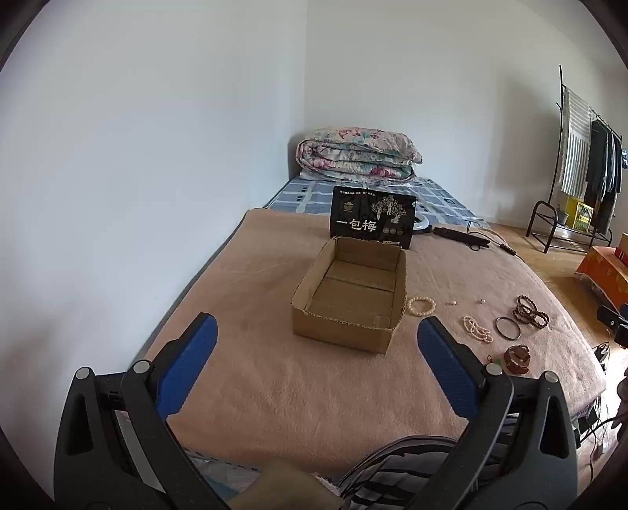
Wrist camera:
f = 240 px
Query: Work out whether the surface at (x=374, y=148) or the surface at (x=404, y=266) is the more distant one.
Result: the surface at (x=374, y=148)
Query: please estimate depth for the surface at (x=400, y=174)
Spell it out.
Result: one thousand three hundred thirty-nine millimetres
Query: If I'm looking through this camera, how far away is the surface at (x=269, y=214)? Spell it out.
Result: eight hundred nine millimetres
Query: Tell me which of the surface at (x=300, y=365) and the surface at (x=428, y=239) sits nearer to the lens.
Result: the surface at (x=300, y=365)
